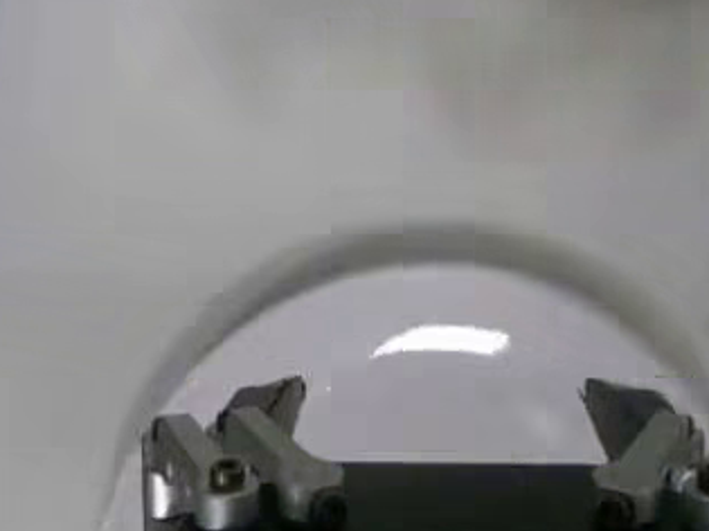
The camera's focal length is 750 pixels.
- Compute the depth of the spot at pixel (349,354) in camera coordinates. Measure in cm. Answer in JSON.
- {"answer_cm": 37.5}
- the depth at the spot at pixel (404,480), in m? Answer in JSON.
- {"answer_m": 0.166}
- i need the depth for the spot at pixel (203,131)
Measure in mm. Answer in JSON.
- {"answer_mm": 395}
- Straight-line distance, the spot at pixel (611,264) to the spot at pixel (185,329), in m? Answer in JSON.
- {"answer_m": 0.225}
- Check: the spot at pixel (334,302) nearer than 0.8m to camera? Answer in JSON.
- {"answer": true}
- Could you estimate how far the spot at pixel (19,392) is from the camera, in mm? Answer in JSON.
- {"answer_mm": 385}
